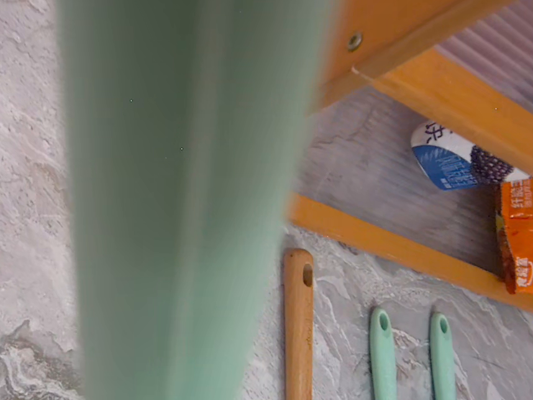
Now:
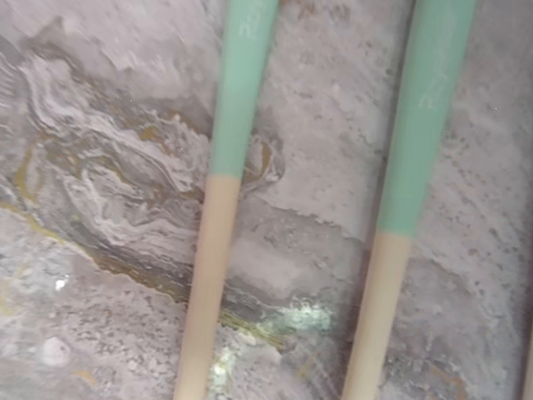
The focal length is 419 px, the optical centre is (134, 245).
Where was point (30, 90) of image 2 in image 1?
[7, 370]
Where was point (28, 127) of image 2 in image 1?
[5, 395]
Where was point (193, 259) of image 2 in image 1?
out of view
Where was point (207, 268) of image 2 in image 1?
out of view
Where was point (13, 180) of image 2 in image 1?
out of view
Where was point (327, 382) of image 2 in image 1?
out of view
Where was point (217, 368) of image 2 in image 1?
out of view
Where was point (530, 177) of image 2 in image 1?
[277, 390]
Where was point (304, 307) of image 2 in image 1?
out of view
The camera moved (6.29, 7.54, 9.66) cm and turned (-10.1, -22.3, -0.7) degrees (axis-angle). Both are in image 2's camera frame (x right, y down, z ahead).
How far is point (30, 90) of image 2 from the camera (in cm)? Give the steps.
Match in image 1: (7, 370)
Lens distortion: small, but non-square pixels can throw off triangulation
Estimated depth ≈ 15.6 cm
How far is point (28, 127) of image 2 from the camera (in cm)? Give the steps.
Match in image 1: (5, 395)
Lens distortion: small, but non-square pixels can throw off triangulation
Estimated depth ≈ 15.6 cm
